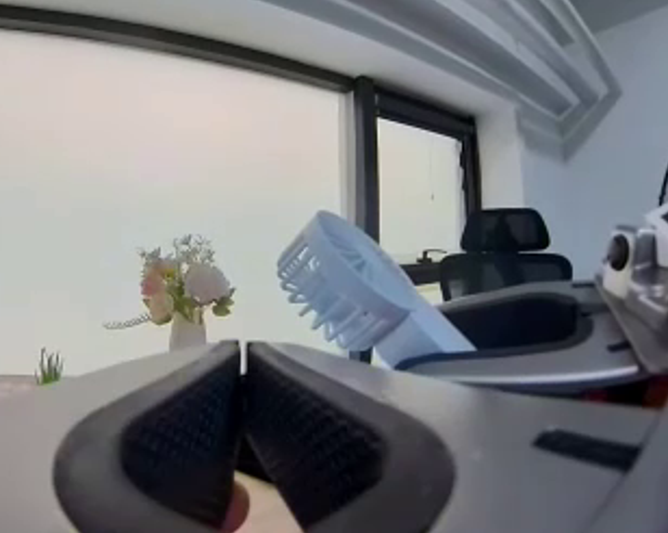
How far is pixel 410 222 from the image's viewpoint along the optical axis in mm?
1668

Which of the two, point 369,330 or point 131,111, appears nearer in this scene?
point 369,330

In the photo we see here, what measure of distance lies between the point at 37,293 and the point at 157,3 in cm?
101.6

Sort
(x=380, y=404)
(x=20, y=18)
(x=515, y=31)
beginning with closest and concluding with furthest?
(x=380, y=404), (x=20, y=18), (x=515, y=31)

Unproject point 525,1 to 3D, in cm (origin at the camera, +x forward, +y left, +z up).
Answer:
(107.5, -90.1, 103.6)

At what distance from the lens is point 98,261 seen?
0.88 metres

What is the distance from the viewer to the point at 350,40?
1017 mm

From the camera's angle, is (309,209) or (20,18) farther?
(309,209)

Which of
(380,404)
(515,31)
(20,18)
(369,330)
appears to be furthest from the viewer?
(515,31)

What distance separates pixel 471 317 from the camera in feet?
0.67

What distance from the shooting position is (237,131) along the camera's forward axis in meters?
1.11

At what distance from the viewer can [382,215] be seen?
5.081 ft

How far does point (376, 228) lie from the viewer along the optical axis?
1.44m

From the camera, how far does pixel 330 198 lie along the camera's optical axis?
1402 mm

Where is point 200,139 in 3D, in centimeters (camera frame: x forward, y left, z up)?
(103.0, 46.5, 44.4)

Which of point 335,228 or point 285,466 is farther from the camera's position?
point 335,228

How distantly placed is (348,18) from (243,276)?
102.7cm

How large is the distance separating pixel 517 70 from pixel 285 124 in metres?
1.49

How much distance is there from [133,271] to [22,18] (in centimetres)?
96.0

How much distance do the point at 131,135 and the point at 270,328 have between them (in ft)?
2.91

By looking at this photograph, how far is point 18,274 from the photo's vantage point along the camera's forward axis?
72.9cm

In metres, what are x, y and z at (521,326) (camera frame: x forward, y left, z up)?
(0.193, -0.108, -0.037)

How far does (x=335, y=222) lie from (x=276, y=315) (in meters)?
1.16
